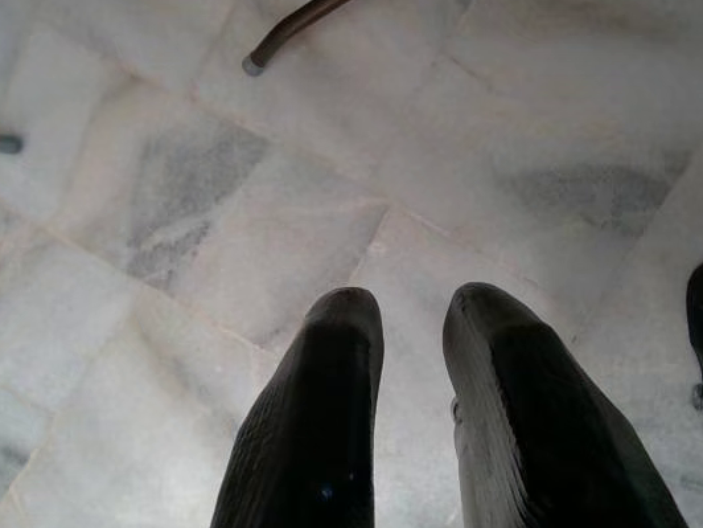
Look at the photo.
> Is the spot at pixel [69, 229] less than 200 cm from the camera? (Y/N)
Y
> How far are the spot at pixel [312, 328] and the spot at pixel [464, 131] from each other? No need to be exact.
64 cm
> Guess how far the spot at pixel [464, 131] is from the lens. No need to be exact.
68 cm
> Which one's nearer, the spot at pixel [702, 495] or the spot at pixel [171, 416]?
The spot at pixel [702, 495]
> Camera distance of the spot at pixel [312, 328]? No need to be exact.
8 cm
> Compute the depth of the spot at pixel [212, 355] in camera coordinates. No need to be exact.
74 cm
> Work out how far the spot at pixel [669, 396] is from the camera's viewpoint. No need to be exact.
61 cm
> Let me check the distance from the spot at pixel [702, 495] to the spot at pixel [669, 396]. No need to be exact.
12 cm
